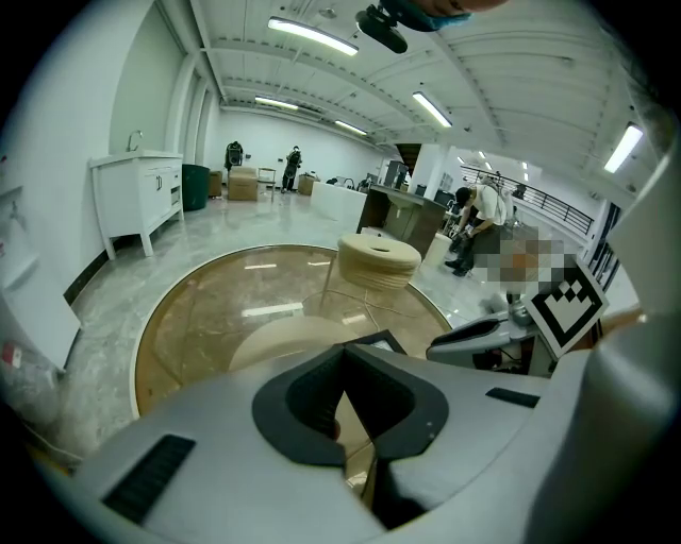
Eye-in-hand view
**Can you tell me which is farther away, point (272,126) or point (269,217)?**
point (272,126)

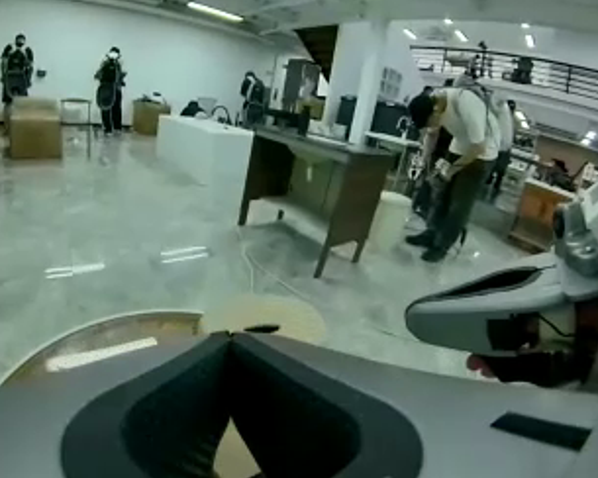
**Can you tell me which is farther away, point (14,285) or point (67,63)?**
point (67,63)

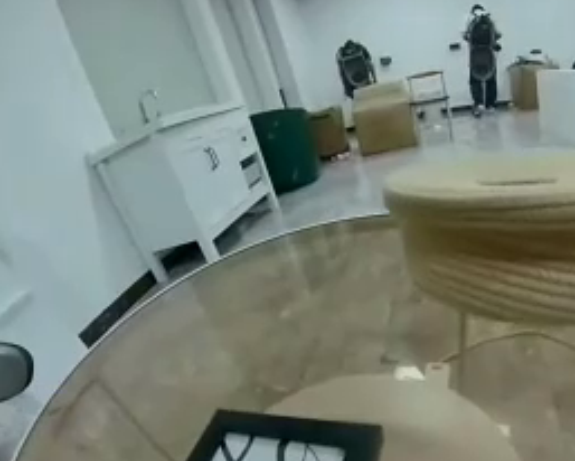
**Can you tell me which is farther away, point (61,227) or point (171,327)?**
point (61,227)

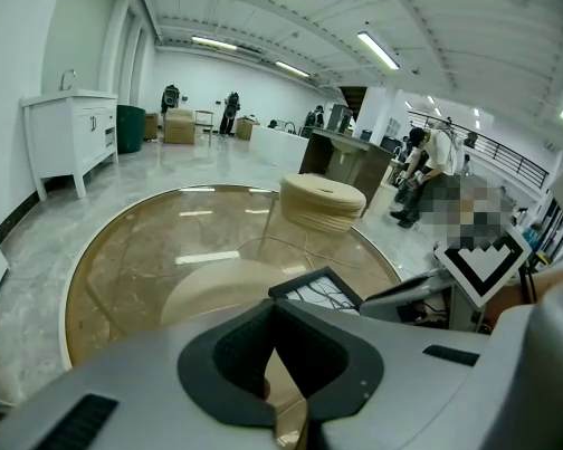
**Can you tell me which is farther away, point (203,106) or point (162,203)?**
point (203,106)

